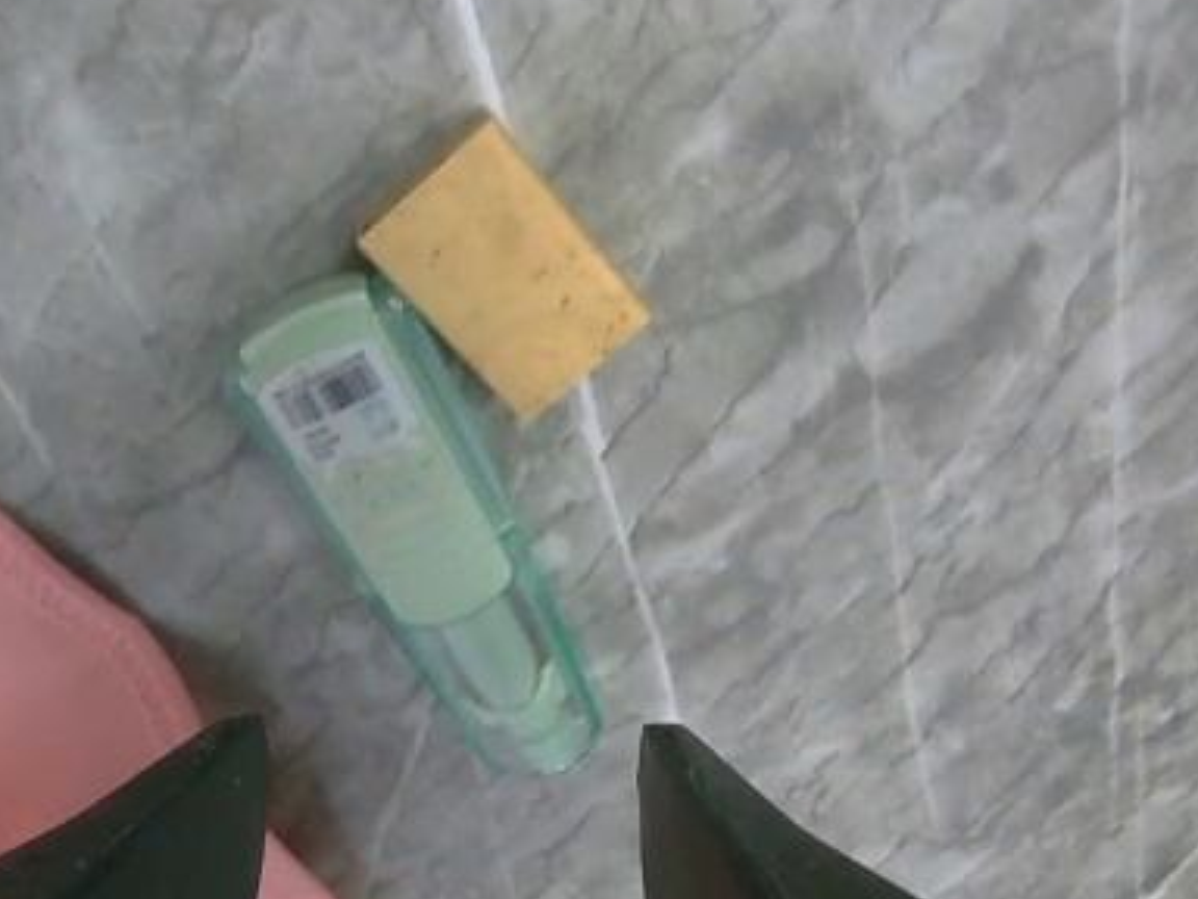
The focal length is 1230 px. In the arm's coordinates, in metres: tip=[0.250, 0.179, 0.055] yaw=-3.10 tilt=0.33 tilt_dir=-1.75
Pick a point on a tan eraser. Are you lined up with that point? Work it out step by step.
Tan eraser: pixel (482, 248)
Where the gripper would land: (438, 606)
Offset right in the picture: about 0.007 m
Offset up in the picture: about 0.052 m
Picture right, in the arm's axes = (cos(yaw), sin(yaw)) = (cos(-3.10), sin(-3.10)) = (-0.999, -0.042)
Picture up, in the arm's axes = (-sin(yaw), cos(yaw)) = (0.042, -0.999)
Move = offset right * picture right + offset up * picture up = 0.007 * (-0.999, -0.042) + 0.052 * (0.042, -0.999) = (-0.005, -0.052) m
Goal = tip + move = (0.250, 0.179) + (-0.005, -0.052) = (0.245, 0.127) m
Length of the move = sqrt((-0.005)^2 + (-0.052)^2) = 0.052 m
Lined up (within 0.02 m)? 0.052 >= 0.02, so no
